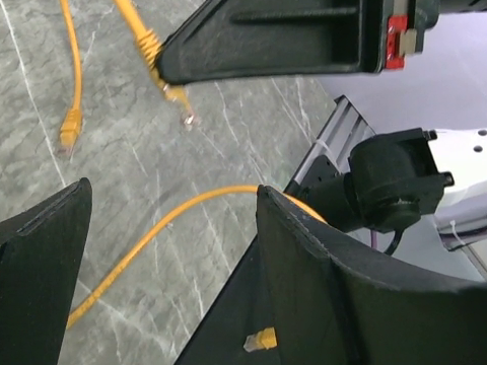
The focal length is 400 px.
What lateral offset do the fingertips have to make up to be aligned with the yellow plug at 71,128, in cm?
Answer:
The side offset from the fingertips to the yellow plug at 71,128 works out to 9.1 centimetres to the left.
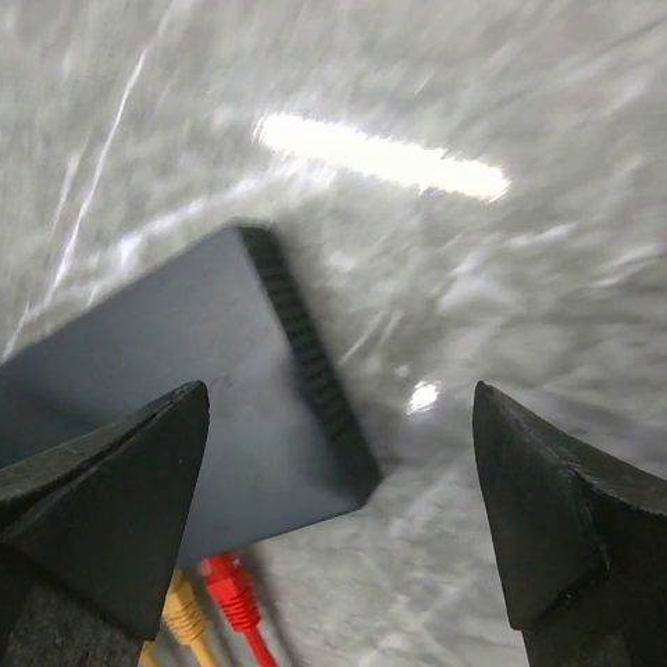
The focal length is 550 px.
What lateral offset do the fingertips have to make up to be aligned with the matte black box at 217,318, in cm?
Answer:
The side offset from the fingertips to the matte black box at 217,318 works out to 4.0 centimetres to the left.
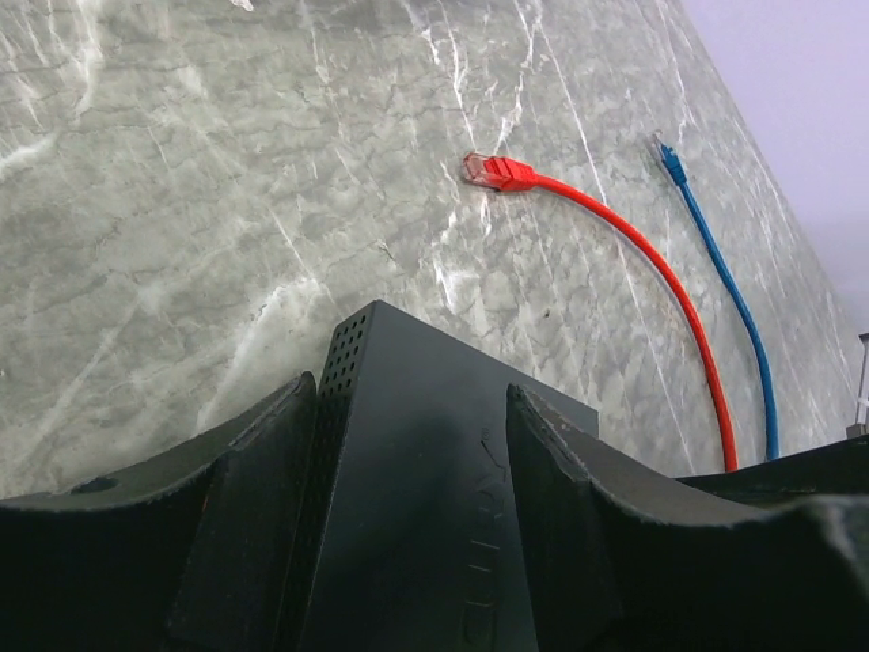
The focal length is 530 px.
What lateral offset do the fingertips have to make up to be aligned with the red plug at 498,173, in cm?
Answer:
The side offset from the fingertips to the red plug at 498,173 works out to 3.5 centimetres to the right.
